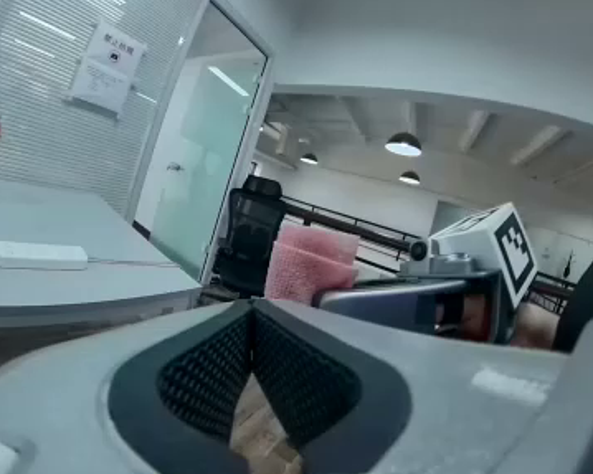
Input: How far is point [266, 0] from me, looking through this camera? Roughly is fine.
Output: It's about 76in away.
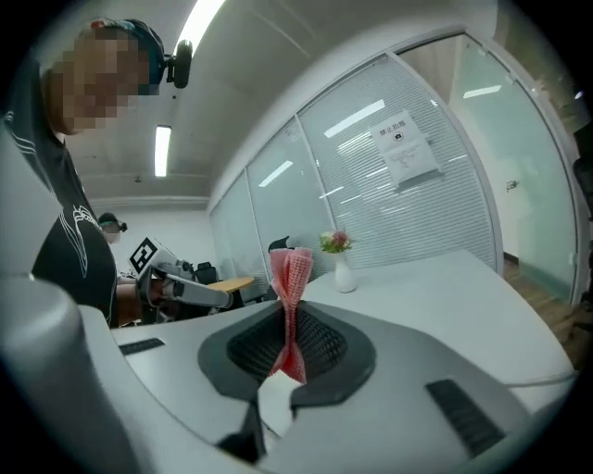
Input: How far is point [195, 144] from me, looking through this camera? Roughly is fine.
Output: It's about 101in away.
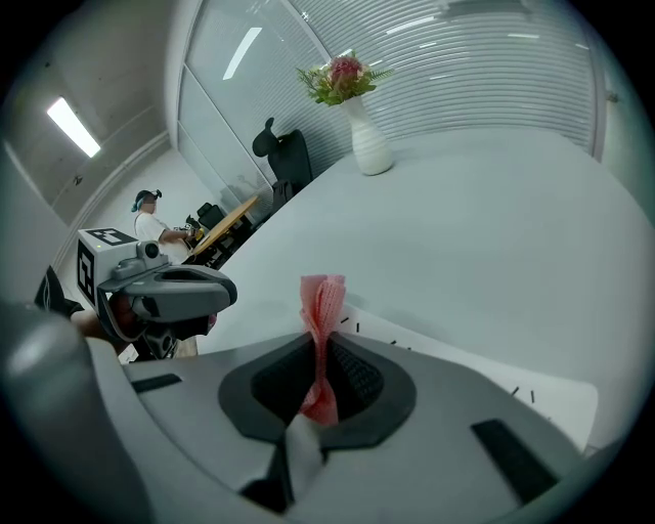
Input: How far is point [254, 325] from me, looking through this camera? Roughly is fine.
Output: It's about 9in away.
